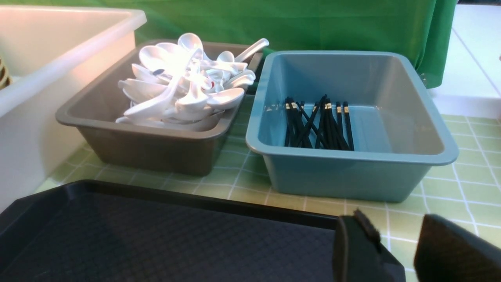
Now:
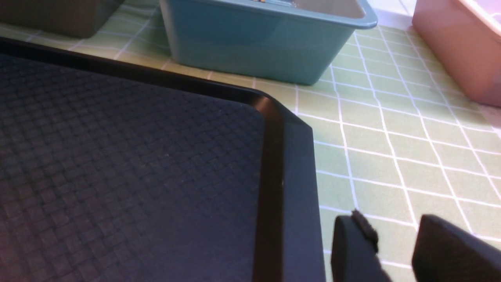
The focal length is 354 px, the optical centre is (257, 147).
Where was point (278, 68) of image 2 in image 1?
[366, 192]
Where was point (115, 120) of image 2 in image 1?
[233, 259]
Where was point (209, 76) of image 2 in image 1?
[304, 204]
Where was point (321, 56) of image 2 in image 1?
[407, 181]
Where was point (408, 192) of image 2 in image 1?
out of view
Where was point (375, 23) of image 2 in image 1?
[456, 155]
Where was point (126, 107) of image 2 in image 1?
[241, 245]
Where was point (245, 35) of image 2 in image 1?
[334, 172]
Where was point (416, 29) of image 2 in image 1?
out of view
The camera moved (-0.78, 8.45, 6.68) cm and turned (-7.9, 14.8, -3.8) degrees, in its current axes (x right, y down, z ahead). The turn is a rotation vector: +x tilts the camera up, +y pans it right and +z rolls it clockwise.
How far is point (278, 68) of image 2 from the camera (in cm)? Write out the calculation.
Same point in image 1: (366, 192)
Lens distortion: small
With the camera's turn undone = (366, 192) rotated by (7.9, -14.8, 3.8) degrees = (269, 146)
Disparity in y = 146 − 68 = 78 px
Pixels from centre = 146 − 147 = -1 px
Depth = (focal length × move down − pixels from centre × move ahead) / disparity = (354 × 8.45 − (-1) × 6.68) / 78 = (2991.3 − (-6.68)) / 78 = 2997.98 / 78 = 38.4 cm
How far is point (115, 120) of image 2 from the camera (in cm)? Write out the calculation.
Same point in image 1: (233, 259)
Lens distortion: small
With the camera's turn undone = (233, 259) rotated by (7.9, -14.8, 3.8) degrees = (134, 207)
Disparity in y = 207 − 120 = 87 px
Pixels from centre = 207 − 147 = 60 px
Depth = (focal length × move down − pixels from centre × move ahead) / disparity = (354 × 8.45 − 60 × 6.68) / 87 = (2991.3 − 400.8) / 87 = 2590.5 / 87 = 29.8 cm
